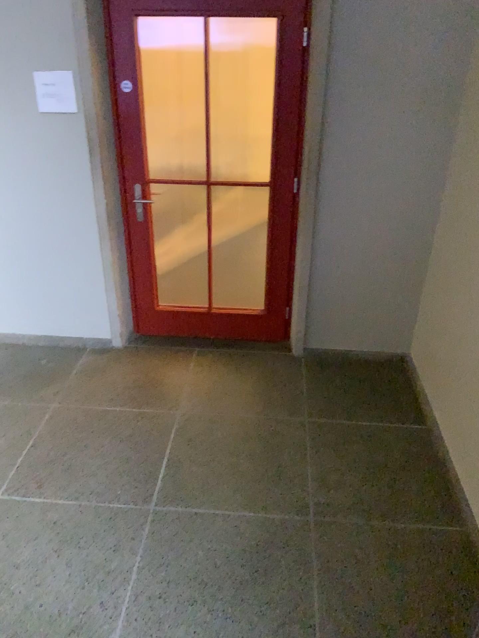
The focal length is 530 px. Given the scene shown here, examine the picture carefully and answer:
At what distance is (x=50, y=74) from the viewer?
2.83 m

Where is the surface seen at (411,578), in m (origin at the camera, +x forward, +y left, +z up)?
(2.11, -0.69, -1.06)

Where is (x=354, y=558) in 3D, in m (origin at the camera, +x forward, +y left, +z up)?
(2.19, -0.48, -1.02)

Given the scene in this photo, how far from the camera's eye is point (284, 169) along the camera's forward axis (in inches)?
123

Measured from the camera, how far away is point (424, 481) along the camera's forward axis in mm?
2561

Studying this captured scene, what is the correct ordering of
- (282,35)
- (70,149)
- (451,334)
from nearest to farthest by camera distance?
1. (451,334)
2. (282,35)
3. (70,149)

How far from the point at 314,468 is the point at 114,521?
98cm

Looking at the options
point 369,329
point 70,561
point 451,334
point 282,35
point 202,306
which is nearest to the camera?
point 70,561

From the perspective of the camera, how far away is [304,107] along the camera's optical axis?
2.81 meters

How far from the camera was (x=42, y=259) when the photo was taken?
3.36m

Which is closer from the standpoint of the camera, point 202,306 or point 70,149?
point 70,149

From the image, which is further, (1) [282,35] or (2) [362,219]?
(2) [362,219]

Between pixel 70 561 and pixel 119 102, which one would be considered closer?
pixel 70 561

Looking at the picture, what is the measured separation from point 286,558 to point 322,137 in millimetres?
2094

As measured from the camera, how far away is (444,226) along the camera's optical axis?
2.91 meters

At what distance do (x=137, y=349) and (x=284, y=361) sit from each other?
3.28 feet

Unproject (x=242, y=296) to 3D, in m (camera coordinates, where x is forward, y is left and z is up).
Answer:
(3.56, -0.02, 0.10)

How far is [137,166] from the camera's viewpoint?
322cm

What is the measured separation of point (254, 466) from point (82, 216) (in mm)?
1776

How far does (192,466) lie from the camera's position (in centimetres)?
265

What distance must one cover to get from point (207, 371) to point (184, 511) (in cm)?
111

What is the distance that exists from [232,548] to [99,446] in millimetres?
922

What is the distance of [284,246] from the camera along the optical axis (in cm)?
337
